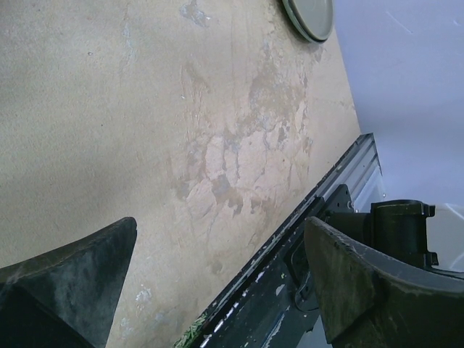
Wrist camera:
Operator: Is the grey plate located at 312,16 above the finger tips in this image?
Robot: Yes
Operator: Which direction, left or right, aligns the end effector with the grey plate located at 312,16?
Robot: Right
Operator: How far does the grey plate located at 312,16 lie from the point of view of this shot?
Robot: Approx. 0.420 m
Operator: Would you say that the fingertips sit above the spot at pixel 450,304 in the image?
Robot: Yes
